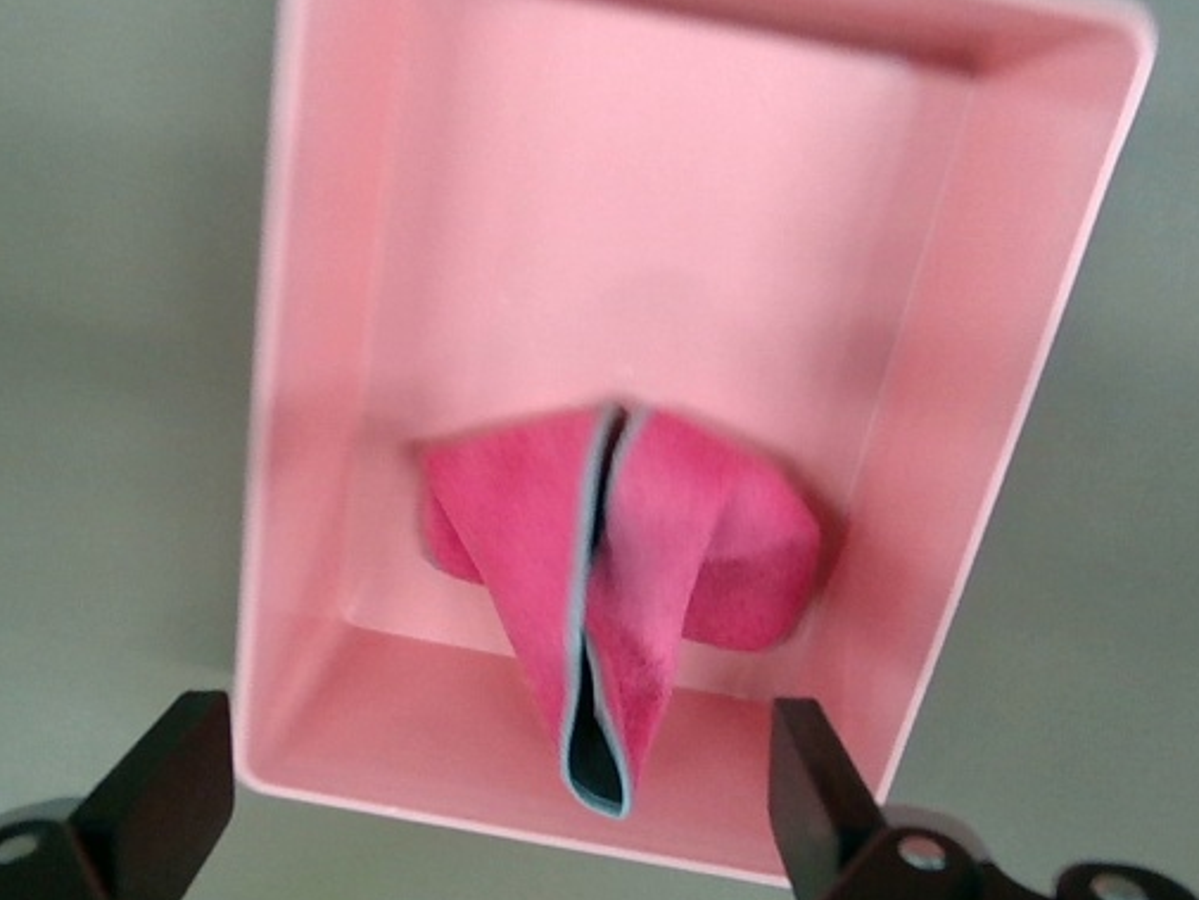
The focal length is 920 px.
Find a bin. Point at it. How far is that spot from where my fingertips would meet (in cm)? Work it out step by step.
Where the fingertips would meet: pixel (510, 718), depth ≈ 16.4 cm
Bin: pixel (364, 212), depth ≈ 35.5 cm
Ahead = object depth − fingertip depth = 35.5 − 16.4 = 19.1 cm
Right of the fingertips ≈ -6.9 cm
Down from the fingertips ≈ -12.6 cm
Straight-line distance = √(ahead² + right² + down²) = √(19.1² + (-6.9)² + (-12.6)²) = 23.9 cm
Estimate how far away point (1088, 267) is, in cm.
36.9
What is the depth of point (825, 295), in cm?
37.9
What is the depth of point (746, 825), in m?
0.37
